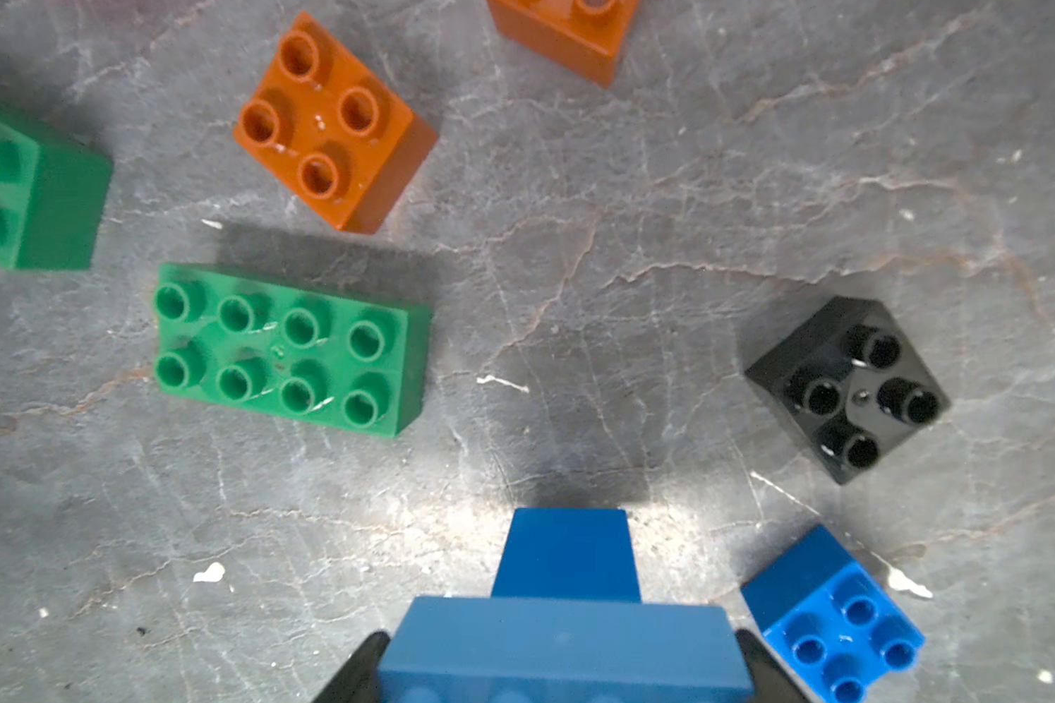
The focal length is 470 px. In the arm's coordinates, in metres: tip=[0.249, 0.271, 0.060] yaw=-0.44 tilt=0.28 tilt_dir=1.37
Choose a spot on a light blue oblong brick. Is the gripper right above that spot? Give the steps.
Light blue oblong brick: at (564, 643)
Where the gripper would land: (563, 653)
Gap right in the picture ~ 0.001 m
Gap up in the picture ~ 0.010 m
Picture right, in the arm's axes = (cos(yaw), sin(yaw)) = (cos(-0.44), sin(-0.44)) = (0.905, -0.426)
Picture up, in the arm's axes = (-sin(yaw), cos(yaw)) = (0.426, 0.905)
Move = gap right * picture right + gap up * picture up = 0.001 * (0.905, -0.426) + 0.010 * (0.426, 0.905) = (0.005, 0.009) m
Target = tip + move = (0.249, 0.271) + (0.005, 0.009) = (0.254, 0.280) m
Distance to move = sqrt(0.005**2 + 0.009**2) = 0.010 m
Lined up (within 0.02 m)? 0.010 < 0.02, so yes
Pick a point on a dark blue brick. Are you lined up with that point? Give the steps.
Dark blue brick: at (567, 556)
Where the gripper would land: (563, 653)
Gap right in the picture ~ -0.001 m
Gap up in the picture ~ 0.009 m
Picture right, in the arm's axes = (cos(yaw), sin(yaw)) = (cos(-0.44), sin(-0.44)) = (0.905, -0.426)
Picture up, in the arm's axes = (-sin(yaw), cos(yaw)) = (0.426, 0.905)
Move = gap right * picture right + gap up * picture up = -0.001 * (0.905, -0.426) + 0.009 * (0.426, 0.905) = (0.003, 0.009) m
Target = tip + move = (0.249, 0.271) + (0.003, 0.009) = (0.252, 0.280) m
Distance to move = sqrt(0.003**2 + 0.009**2) = 0.009 m
Lined up (within 0.02 m)? 0.009 < 0.02, so yes
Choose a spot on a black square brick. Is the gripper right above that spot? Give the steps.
Black square brick: at (851, 392)
Where the gripper would land: (563, 653)
Gap right in the picture ~ 0.067 m
Gap up in the picture ~ 0.045 m
Picture right, in the arm's axes = (cos(yaw), sin(yaw)) = (cos(-0.44), sin(-0.44)) = (0.905, -0.426)
Picture up, in the arm's axes = (-sin(yaw), cos(yaw)) = (0.426, 0.905)
Move = gap right * picture right + gap up * picture up = 0.067 * (0.905, -0.426) + 0.045 * (0.426, 0.905) = (0.080, 0.012) m
Target = tip + move = (0.249, 0.271) + (0.080, 0.012) = (0.329, 0.283) m
Distance to move = sqrt(0.080**2 + 0.012**2) = 0.081 m
Lined up (within 0.02 m)? 0.081 >= 0.02, so no
